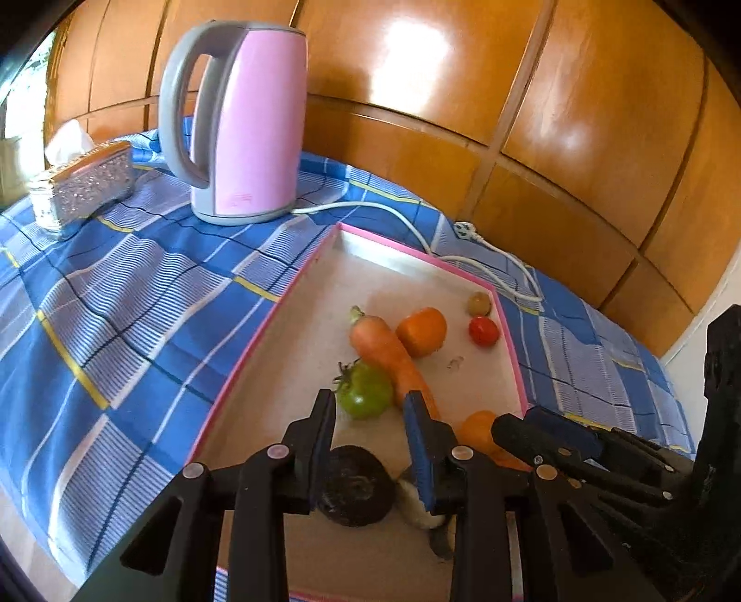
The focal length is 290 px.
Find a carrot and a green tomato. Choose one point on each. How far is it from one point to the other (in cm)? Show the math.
Carrot: at (385, 352), depth ≈ 18.3 cm
Green tomato: at (366, 391), depth ≈ 15.4 cm
Gap across the image ≈ 2.2 cm
Depth gap = 18.3 - 15.4 = 2.9 cm
Straight-line distance = √(gap across the image² + depth gap²) = √(2.2² + 2.9²) = 3.6 cm
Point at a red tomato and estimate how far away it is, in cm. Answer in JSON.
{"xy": [483, 330], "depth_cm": 24.9}
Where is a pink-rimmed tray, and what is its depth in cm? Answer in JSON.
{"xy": [297, 297], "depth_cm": 21.4}
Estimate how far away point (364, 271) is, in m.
0.285
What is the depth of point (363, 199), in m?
0.435
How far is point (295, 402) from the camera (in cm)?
16.3
